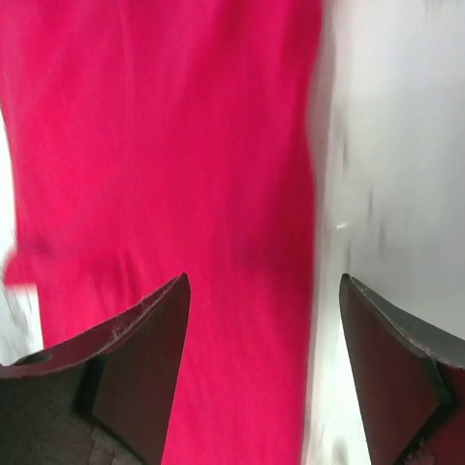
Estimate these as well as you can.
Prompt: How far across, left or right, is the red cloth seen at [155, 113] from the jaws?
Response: For the red cloth: 5.4 cm to the left.

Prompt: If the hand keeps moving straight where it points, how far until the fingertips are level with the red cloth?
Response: 8.7 cm or so.

